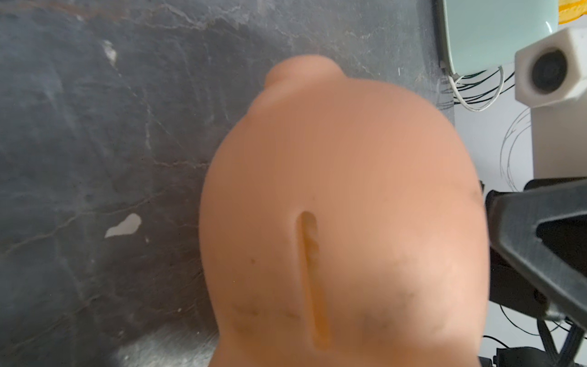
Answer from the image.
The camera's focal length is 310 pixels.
The distance from the camera to the surface at (356, 206) is 7.1cm.
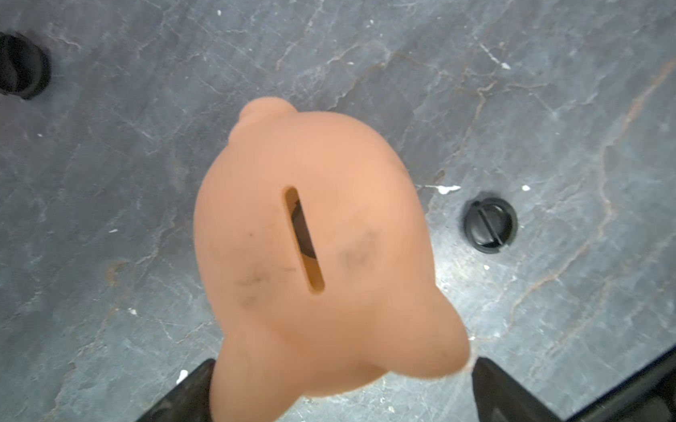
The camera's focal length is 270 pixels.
The distance from the camera to the surface at (345, 17) is 17.6cm.
